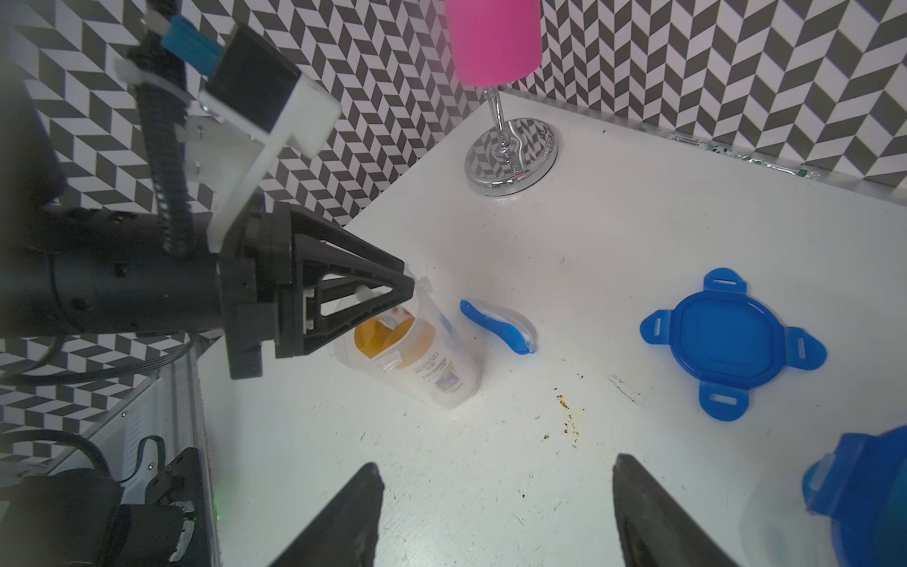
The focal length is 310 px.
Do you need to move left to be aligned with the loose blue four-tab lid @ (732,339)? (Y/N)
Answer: N
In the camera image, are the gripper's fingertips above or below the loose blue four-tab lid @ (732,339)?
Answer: below
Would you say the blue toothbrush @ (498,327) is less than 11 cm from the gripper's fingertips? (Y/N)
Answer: N
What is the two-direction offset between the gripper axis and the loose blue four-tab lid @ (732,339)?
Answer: right by 8.5 in, down by 2.5 in
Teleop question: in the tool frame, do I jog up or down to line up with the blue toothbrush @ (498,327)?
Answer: down
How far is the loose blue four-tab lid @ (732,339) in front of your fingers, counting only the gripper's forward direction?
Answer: around 6.6 in
